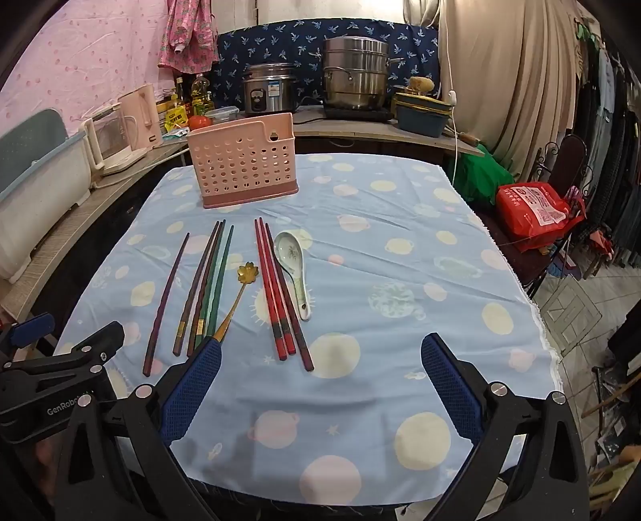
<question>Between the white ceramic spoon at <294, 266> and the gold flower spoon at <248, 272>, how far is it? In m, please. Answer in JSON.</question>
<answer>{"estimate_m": 0.057}</answer>
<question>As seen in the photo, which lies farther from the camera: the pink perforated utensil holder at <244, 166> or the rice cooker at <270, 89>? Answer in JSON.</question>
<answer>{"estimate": "rice cooker"}</answer>
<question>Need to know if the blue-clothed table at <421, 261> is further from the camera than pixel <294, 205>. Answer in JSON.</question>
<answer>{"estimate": false}</answer>
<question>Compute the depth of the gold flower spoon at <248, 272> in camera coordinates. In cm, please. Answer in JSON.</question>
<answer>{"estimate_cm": 29.2}</answer>
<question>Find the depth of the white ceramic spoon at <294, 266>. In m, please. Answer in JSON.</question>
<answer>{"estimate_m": 0.304}</answer>
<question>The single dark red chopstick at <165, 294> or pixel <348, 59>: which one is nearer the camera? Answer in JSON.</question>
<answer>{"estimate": "single dark red chopstick at <165, 294>"}</answer>
